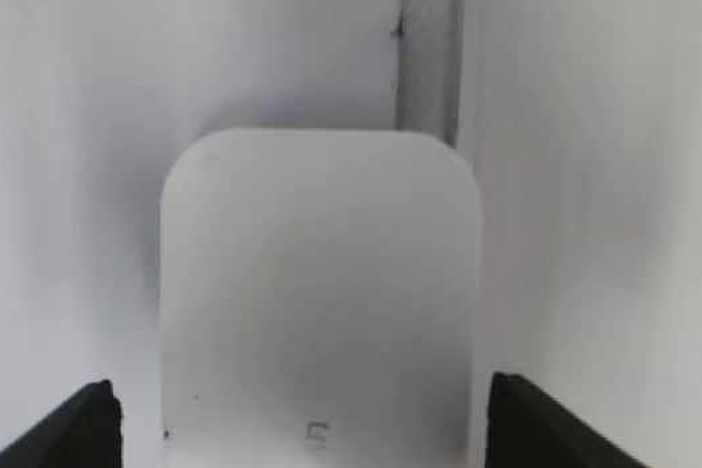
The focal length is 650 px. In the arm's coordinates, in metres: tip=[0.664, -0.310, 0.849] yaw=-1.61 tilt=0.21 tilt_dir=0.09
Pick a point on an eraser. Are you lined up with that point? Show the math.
Eraser: pixel (319, 391)
Where the gripper would land: (302, 401)
Error right in the image ≈ 0.004 m
Error up in the image ≈ 0.002 m
Image right, in the arm's axes = (cos(yaw), sin(yaw)) = (cos(-1.61), sin(-1.61)) = (-0.039, -0.999)
Image up, in the arm's axes = (-sin(yaw), cos(yaw)) = (0.999, -0.039)
Move = error right * image right + error up * image up = 0.004 * (-0.039, -0.999) + 0.002 * (0.999, -0.039) = (0.002, -0.004) m
Goal = tip + move = (0.664, -0.310) + (0.002, -0.004) = (0.666, -0.314) m
Distance to move = sqrt(0.002^2 + (-0.004)^2) = 0.004 m
Lined up (within 0.02 m)? 0.004 < 0.02, so yes
